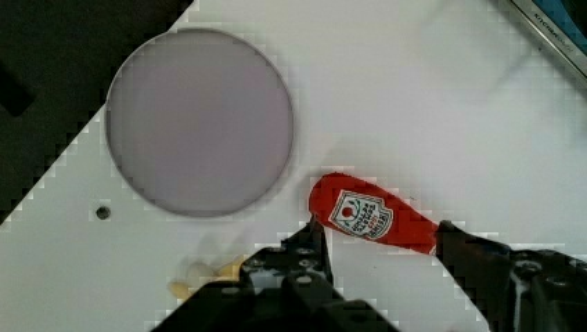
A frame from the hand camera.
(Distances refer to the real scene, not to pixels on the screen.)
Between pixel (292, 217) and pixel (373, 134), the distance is 15.7 centimeters.
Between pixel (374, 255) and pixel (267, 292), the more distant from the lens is pixel (374, 255).
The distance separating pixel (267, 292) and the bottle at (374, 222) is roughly 44.9 centimeters.
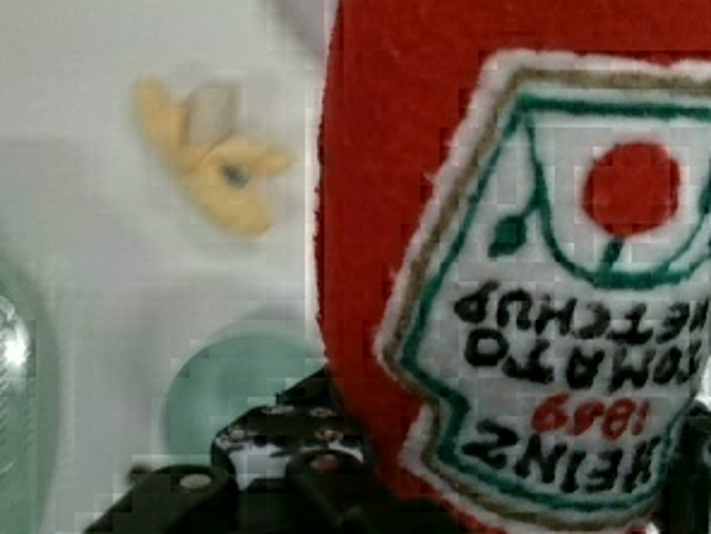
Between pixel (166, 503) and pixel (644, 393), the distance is 7.7 centimeters.
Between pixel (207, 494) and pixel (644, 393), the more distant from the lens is pixel (644, 393).
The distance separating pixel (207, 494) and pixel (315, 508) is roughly 1.5 centimeters.
